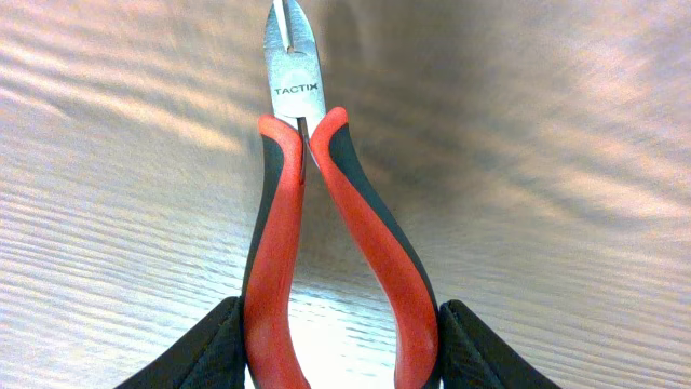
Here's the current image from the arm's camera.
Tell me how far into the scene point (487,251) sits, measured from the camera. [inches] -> Point (487,251) appears at a camera distance of 5.6 in.
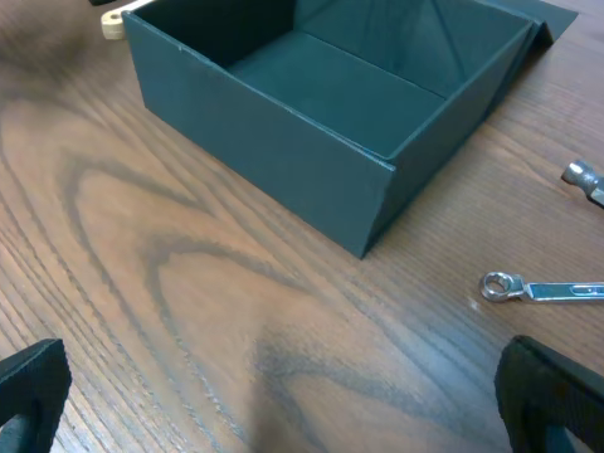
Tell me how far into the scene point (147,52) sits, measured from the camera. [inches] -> Point (147,52) appears at a camera distance of 9.8 in.
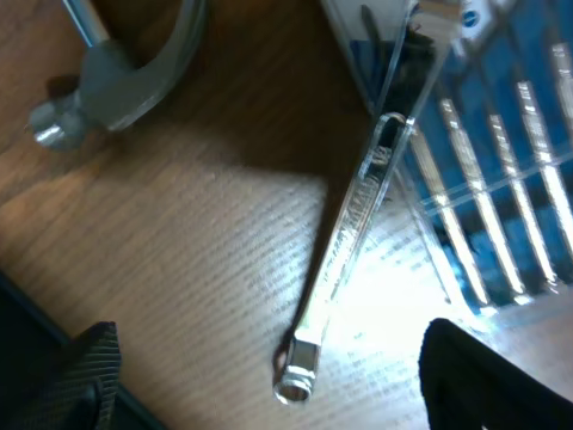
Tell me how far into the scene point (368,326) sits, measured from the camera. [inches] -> Point (368,326) appears at a camera distance of 5.8 in.
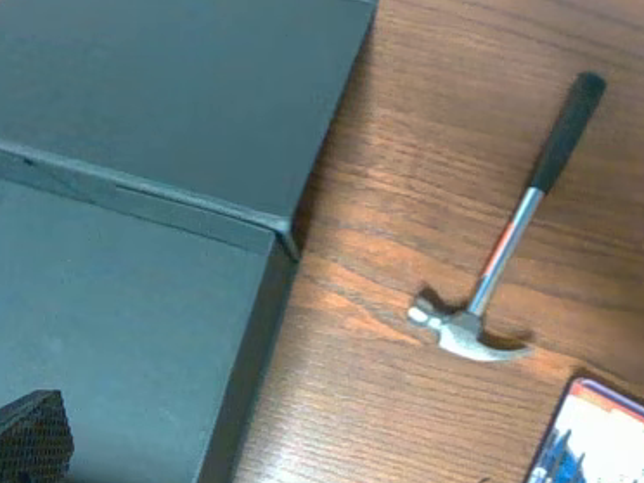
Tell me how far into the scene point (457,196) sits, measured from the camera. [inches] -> Point (457,196) appears at a camera distance of 12.7 in.
